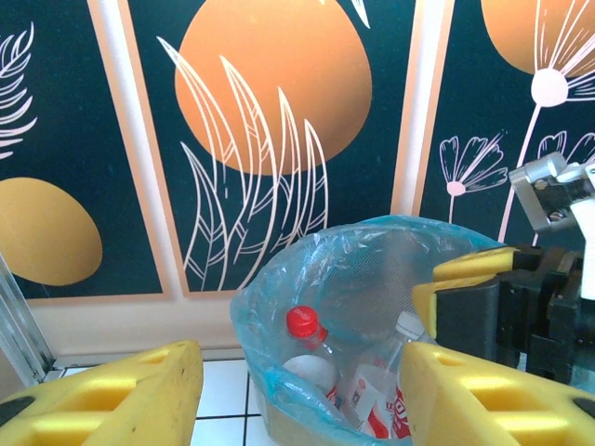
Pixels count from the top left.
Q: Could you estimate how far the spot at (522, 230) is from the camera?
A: 55.4 cm
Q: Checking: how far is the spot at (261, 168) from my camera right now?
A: 48.5 cm
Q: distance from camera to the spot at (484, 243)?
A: 36.2 cm
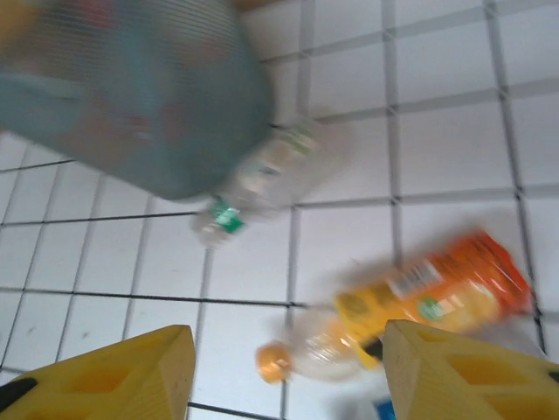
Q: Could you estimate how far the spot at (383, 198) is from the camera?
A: 33.1 cm
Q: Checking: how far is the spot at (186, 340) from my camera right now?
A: 8.7 cm
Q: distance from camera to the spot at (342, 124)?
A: 37.3 cm
